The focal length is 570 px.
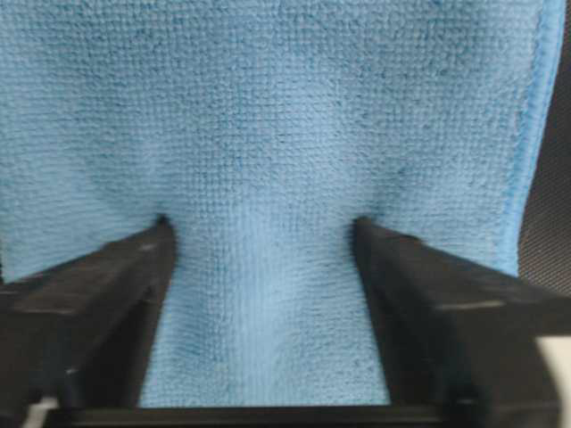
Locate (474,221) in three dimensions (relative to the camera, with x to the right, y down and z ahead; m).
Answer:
(0.057, 0.003, 0.163)

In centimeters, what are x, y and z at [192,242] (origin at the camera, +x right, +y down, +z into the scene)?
(-2.3, 0.9, 15.9)

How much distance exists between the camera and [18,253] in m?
0.159

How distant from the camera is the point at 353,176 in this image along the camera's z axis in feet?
0.519

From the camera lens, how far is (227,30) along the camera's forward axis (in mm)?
142

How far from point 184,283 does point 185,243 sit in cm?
1.2

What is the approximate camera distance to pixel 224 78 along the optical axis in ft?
0.480

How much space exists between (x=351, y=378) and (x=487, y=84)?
93 mm

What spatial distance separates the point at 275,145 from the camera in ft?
0.502

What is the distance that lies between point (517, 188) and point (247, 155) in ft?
0.229

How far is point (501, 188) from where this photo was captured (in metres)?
0.148

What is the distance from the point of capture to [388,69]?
15.2 centimetres

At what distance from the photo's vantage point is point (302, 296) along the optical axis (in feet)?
0.549

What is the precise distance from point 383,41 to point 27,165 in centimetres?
10.1

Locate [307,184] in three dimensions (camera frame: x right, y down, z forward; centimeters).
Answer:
(0.9, -0.7, 15.7)

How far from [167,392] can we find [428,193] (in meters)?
0.097

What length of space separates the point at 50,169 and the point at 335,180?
0.079 m

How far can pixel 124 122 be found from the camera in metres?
0.153
